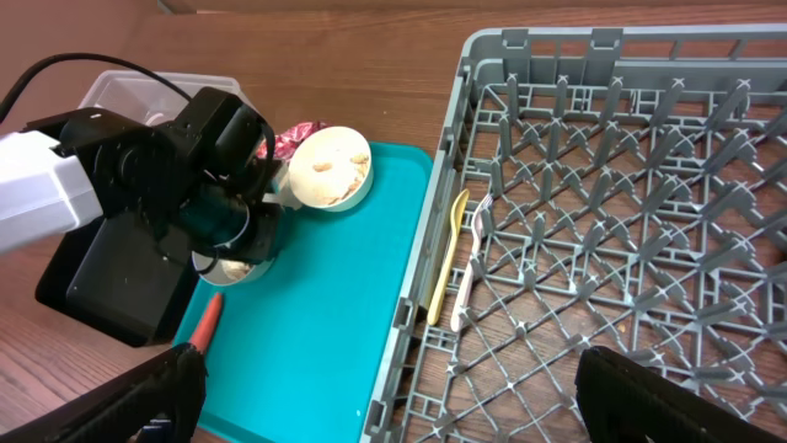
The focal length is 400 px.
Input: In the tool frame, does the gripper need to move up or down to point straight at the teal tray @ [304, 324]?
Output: Move the gripper down.
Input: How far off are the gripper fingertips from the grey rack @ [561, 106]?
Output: The fingertips are 45.0cm from the grey rack.
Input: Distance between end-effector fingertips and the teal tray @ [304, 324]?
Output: The gap is 43.7cm.
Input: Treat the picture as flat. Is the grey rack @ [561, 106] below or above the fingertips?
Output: The grey rack @ [561, 106] appears above the fingertips in the picture.
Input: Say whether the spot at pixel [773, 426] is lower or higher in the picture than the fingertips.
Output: The spot at pixel [773, 426] is lower in the picture.
